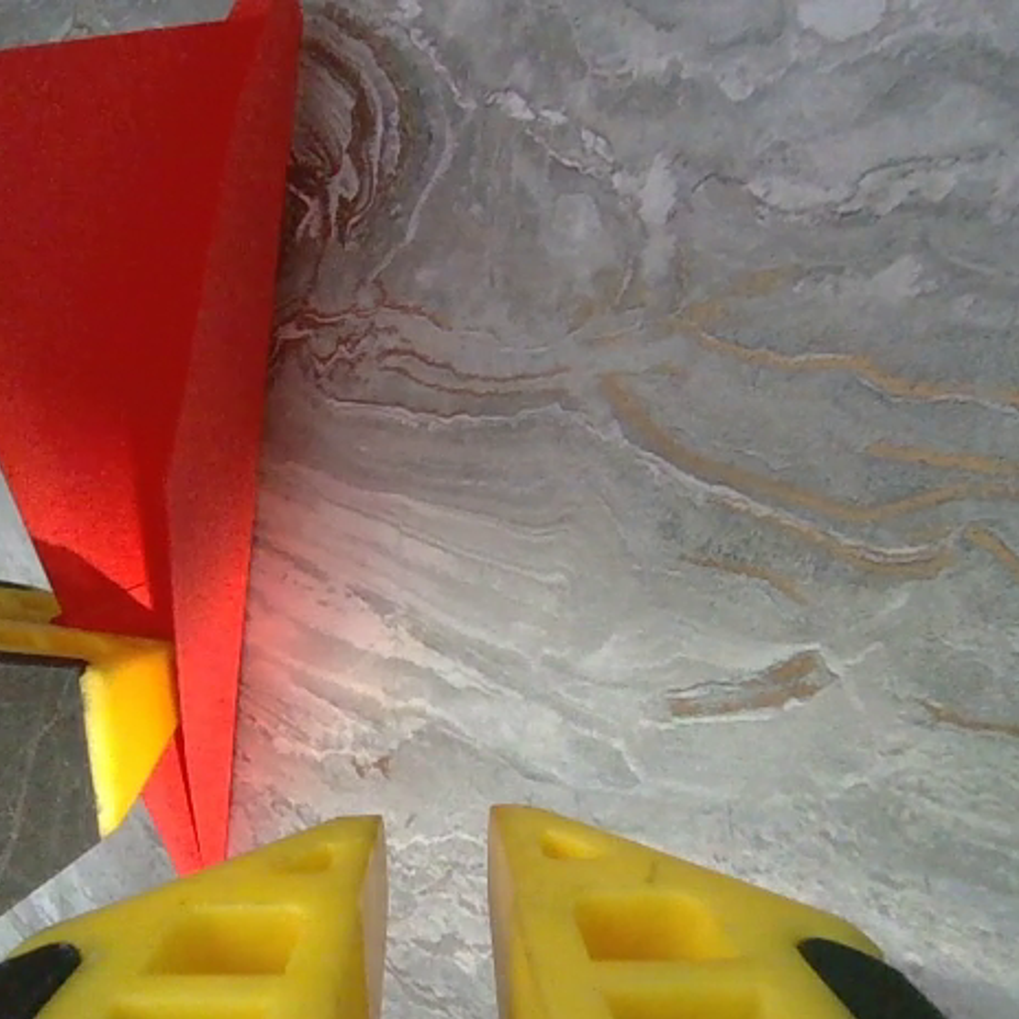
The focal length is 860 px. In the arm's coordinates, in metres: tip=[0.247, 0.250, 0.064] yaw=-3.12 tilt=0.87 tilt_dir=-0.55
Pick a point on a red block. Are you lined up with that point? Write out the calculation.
Red block: pixel (86, 187)
Going straight down, the gripper lands at: (666, 757)
Error right in the image ≈ -0.092 m
Error up in the image ≈ 0.099 m
Image right, in the arm's axes = (cos(yaw), sin(yaw)) = (cos(-3.12), sin(-3.12)) = (-1.000, -0.022)
Image up, in the arm's axes = (-sin(yaw), cos(yaw)) = (0.022, -1.000)
Move = error right × image right + error up × image up = -0.092 × (-1.000, -0.022) + 0.099 × (0.022, -1.000) = (0.094, -0.097) m
New position = tip + move = (0.247, 0.250) + (0.094, -0.097) = (0.341, 0.153) m
Length of the move = √(0.094² + (-0.097)²) = 0.135 m
Lined up (within 0.02 m)? 0.135 ≥ 0.02, so no
